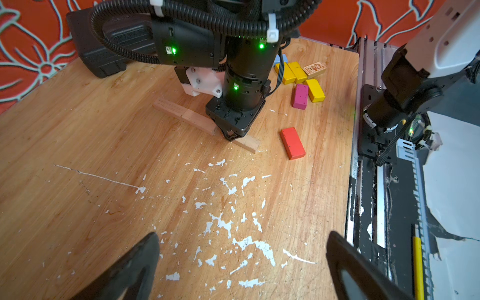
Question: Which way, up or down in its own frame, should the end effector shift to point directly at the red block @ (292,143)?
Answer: down

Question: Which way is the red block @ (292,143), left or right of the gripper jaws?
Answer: right

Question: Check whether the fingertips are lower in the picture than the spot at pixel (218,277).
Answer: no

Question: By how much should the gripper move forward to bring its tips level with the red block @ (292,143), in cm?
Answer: 23.9cm

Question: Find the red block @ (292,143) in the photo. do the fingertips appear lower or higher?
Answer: lower

